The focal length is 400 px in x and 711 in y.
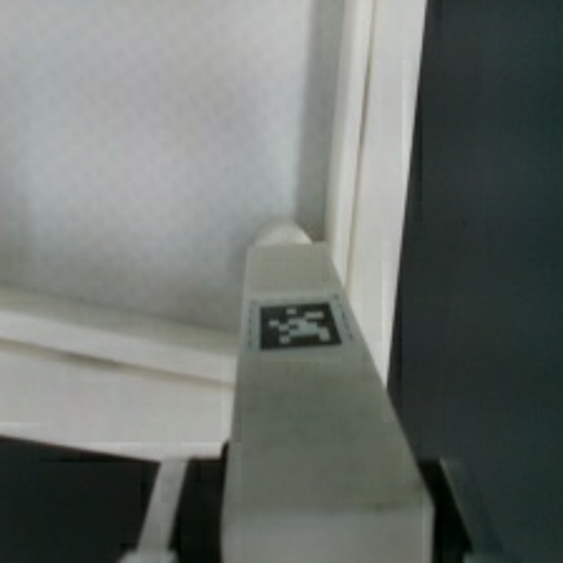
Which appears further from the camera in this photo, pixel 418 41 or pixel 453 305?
pixel 453 305

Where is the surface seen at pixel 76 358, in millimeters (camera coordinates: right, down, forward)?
(-89, 19, 169)

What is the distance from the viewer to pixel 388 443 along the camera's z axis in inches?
2.59

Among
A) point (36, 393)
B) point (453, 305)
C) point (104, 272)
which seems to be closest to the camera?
point (36, 393)

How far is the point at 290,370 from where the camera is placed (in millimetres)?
89

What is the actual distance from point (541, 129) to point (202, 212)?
17.9cm

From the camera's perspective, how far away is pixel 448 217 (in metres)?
0.209

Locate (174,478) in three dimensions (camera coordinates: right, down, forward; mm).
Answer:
(-24, 24, 85)

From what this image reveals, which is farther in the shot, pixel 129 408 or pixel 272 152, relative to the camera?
pixel 272 152

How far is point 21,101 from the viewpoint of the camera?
0.592 ft

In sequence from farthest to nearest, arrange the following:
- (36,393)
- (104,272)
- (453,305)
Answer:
(453,305) → (104,272) → (36,393)

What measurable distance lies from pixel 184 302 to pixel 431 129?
134 mm

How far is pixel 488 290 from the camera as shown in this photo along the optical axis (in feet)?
0.705

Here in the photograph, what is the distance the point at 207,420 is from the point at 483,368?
5.89 inches

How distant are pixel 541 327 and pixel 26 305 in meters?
0.260

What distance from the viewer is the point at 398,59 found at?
171mm

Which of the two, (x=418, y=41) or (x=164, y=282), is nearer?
(x=418, y=41)

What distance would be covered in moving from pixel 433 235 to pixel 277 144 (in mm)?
86

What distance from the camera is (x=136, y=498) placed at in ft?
0.666

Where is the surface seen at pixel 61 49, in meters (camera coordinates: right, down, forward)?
(-0.102, -0.058, 0.181)

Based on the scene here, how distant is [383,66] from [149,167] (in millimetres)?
110

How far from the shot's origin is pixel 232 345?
0.188 metres

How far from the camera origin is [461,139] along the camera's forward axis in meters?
0.206
